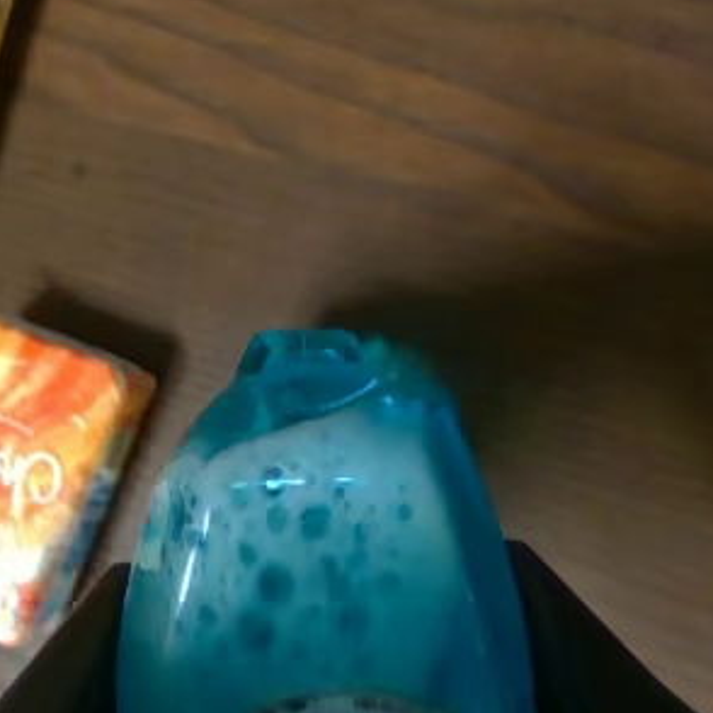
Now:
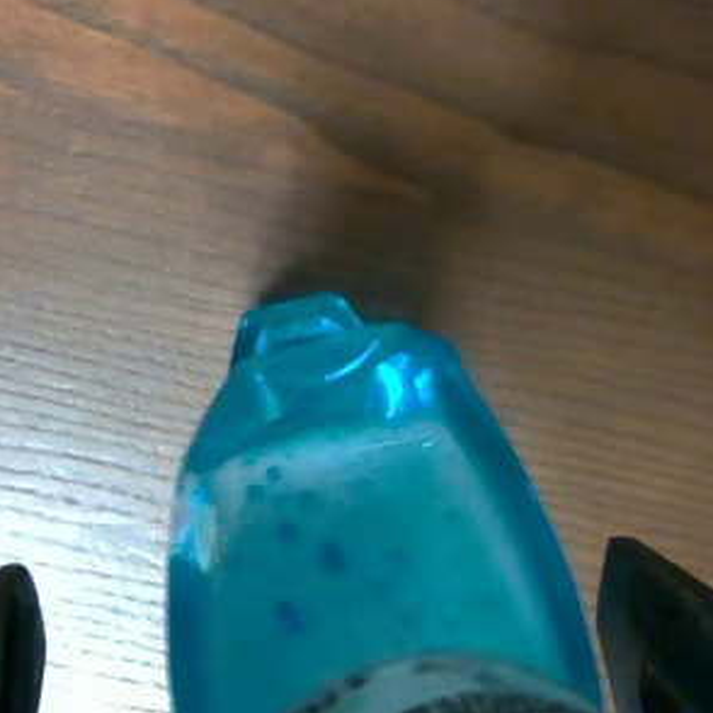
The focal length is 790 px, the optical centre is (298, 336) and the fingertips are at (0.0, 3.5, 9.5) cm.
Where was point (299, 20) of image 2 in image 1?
[532, 88]
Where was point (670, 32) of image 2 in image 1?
out of view
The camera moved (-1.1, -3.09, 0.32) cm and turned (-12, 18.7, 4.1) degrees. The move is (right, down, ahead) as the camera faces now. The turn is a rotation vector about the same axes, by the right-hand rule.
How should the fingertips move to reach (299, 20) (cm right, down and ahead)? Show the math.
Match in image 1: (532, 88)
Lens distortion: small
Without the rotation = (532, 88) rotated by (12, -18.7, -4.1) degrees = (251, -104)
Shift in y = -104 - 20 = -124 px
Pixels from centre = -104 - 336 = -440 px
Depth = (focal length · move down - pixels from centre · move ahead) / shift = (790 · (-3.09) - (-440) · 0.32) / (-124) = (-2441.1 - (-140.8)) / (-124) = -2300.3 / (-124) = 18.6 cm
Right of the camera = (x - centre x) · depth / focal length = (299 - 298) · 18.6 / 790 = 0.0 cm
Down from the camera = (y - centre y) · depth / focal length = (20 - 336) · 18.6 / 790 = -7.4 cm
Offset = (right, down, depth) - fingertips = (0.0, -7.4, 18.6) - (0.0, 3.5, 9.5) = (0.0, -10.9, 9.1) cm
Would the fingertips close on that exact spot? no
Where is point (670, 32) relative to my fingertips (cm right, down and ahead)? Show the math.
Match in image 1: out of view, so can't triangulate
Depth by eye ≈ 19.4 cm
Right of the camera = (x - centre x) · depth / focal length = (670 - 298) · 19.4 / 790 = 9.1 cm
Down from the camera = (y - centre y) · depth / focal length = (32 - 336) · 19.4 / 790 = -7.5 cm
Offset = (right, down, depth) - fingertips = (9.1, -7.5, 19.4) - (0.0, 3.5, 9.5) = (9.1, -11.0, 9.9) cm
Would the fingertips close on that exact spot? no
